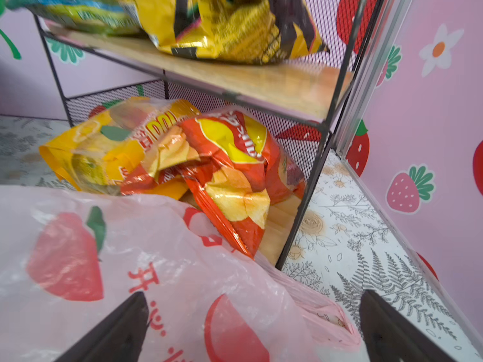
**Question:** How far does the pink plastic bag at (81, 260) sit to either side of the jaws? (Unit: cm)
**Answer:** Left: 10.4 cm.

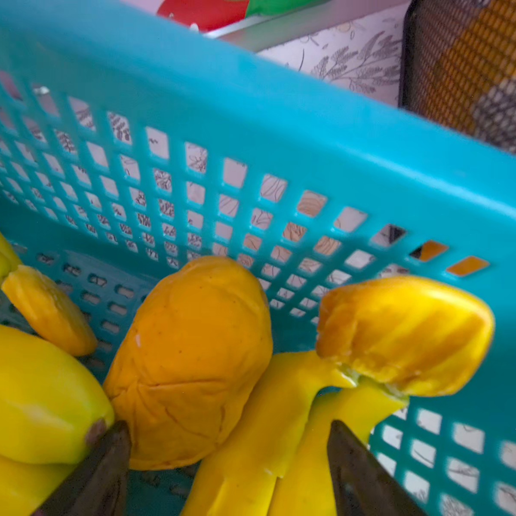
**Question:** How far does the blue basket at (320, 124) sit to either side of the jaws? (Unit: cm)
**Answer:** Right: 2.0 cm.

